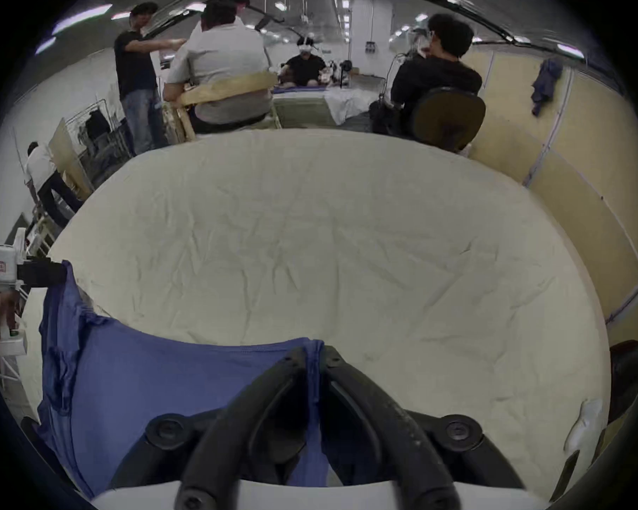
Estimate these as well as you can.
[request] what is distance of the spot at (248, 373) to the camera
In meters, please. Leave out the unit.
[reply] 0.155
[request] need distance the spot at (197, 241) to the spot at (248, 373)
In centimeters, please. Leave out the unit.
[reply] 21.9
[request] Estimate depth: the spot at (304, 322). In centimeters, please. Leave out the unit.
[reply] 20.3
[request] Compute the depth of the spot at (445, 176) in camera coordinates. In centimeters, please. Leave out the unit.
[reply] 43.1
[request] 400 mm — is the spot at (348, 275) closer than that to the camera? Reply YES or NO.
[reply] YES
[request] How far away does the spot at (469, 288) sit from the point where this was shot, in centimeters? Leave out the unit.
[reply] 22.5
